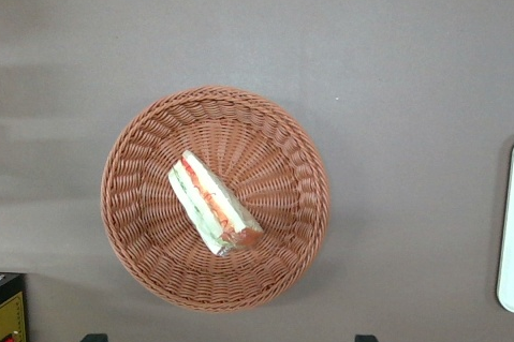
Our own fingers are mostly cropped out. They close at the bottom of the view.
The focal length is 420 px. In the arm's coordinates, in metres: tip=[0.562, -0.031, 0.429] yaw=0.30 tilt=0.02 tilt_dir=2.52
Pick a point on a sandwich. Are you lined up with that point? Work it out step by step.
Sandwich: pixel (225, 226)
Where the gripper would land: (259, 201)
Error right in the image ≈ -0.035 m
Error up in the image ≈ -0.013 m
Image right, in the arm's axes = (cos(yaw), sin(yaw)) = (cos(0.30), sin(0.30)) = (0.955, 0.296)
Image up, in the arm's axes = (-sin(yaw), cos(yaw)) = (-0.296, 0.955)
Move = error right * image right + error up * image up = -0.035 * (0.955, 0.296) + (-0.013) * (-0.296, 0.955) = (-0.030, -0.023) m
New position = tip + move = (0.562, -0.031) + (-0.030, -0.023) = (0.532, -0.054) m
Distance to move = sqrt((-0.030)^2 + (-0.023)^2) = 0.038 m
Lined up (within 0.02 m)? 0.038 >= 0.02, so no
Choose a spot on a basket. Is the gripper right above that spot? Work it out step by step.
Basket: pixel (243, 135)
Where the gripper would land: (259, 201)
Error right in the image ≈ -0.019 m
Error up in the image ≈ 0.090 m
Image right, in the arm's axes = (cos(yaw), sin(yaw)) = (cos(0.30), sin(0.30)) = (0.955, 0.296)
Image up, in the arm's axes = (-sin(yaw), cos(yaw)) = (-0.296, 0.955)
Move = error right * image right + error up * image up = -0.019 * (0.955, 0.296) + 0.090 * (-0.296, 0.955) = (-0.045, 0.080) m
New position = tip + move = (0.562, -0.031) + (-0.045, 0.080) = (0.517, 0.049) m
Distance to move = sqrt((-0.045)^2 + 0.080^2) = 0.092 m
Lined up (within 0.02 m)? 0.092 >= 0.02, so no
